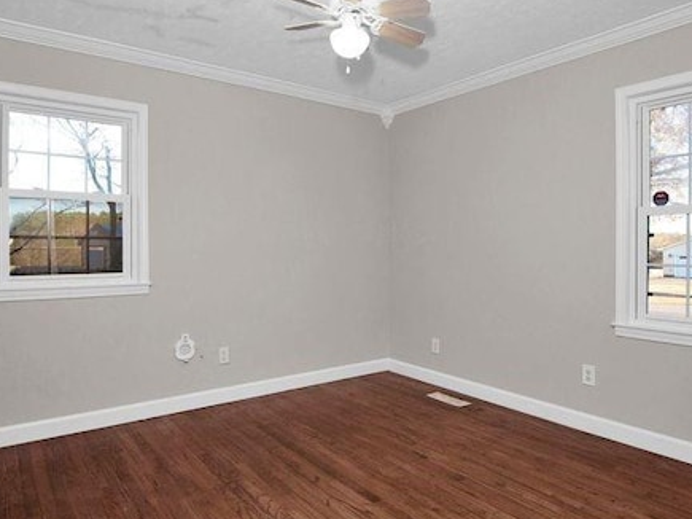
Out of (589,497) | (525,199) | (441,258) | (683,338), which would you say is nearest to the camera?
(589,497)

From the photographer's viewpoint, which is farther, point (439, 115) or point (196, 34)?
point (439, 115)

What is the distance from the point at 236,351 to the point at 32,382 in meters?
1.43

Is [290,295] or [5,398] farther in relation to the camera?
[290,295]

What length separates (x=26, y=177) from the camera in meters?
3.30

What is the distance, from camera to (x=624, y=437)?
10.7 ft

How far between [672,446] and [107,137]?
13.9ft

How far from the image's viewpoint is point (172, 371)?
3817 millimetres

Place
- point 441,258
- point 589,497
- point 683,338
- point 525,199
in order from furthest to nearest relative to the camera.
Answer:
point 441,258, point 525,199, point 683,338, point 589,497

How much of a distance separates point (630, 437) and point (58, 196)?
410 centimetres

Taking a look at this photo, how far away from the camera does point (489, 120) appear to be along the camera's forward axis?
407cm

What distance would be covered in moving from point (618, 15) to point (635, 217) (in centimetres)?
125

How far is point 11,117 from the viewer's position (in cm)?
325

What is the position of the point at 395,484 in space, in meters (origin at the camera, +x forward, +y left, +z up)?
(2.70, -0.26, -1.21)

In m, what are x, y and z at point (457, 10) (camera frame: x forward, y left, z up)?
(2.96, -0.66, 1.48)

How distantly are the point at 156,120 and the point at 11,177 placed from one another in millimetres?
1025

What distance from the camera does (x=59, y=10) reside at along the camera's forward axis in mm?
2963

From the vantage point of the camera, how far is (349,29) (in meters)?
2.27

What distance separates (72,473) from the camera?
283 centimetres

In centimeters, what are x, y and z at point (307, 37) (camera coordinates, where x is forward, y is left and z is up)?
(339, 26, 151)

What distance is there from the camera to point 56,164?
342 centimetres

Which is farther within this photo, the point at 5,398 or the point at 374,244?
the point at 374,244

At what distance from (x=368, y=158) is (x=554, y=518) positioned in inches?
136
